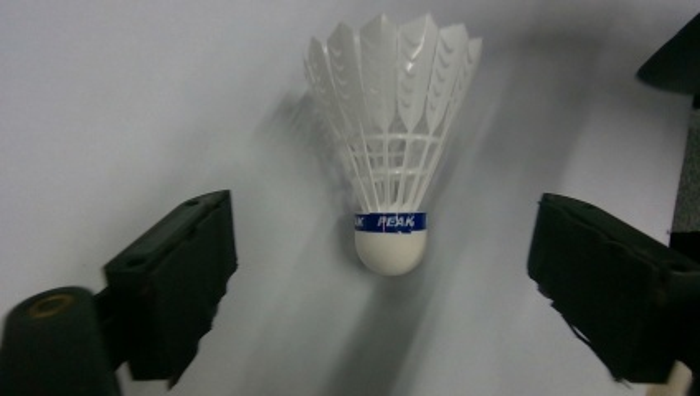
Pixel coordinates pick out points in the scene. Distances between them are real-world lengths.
Query: Can you estimate how far the point at (48, 124) is from the point at (132, 216)?
Result: 5 cm
Query: Find the distance between the point at (132, 216) and the camera.
Result: 14 cm
Query: Distance from camera to the point at (230, 164) minus distance to the point at (623, 342): what is it?
Result: 8 cm
Query: Is it the case that the point at (228, 124) lies farther from the camera than the point at (378, 43)?
Result: yes
Query: Please report the distance between the lens and the point at (80, 256).
Result: 13 cm
Query: How far does the camera sit from the point at (48, 124)?
Result: 14 cm
Query: Straight-line distance, the point at (378, 43) to the point at (80, 256)?
Result: 13 cm
Query: Distance, the point at (228, 124) to the point at (623, 342)?
Result: 15 cm
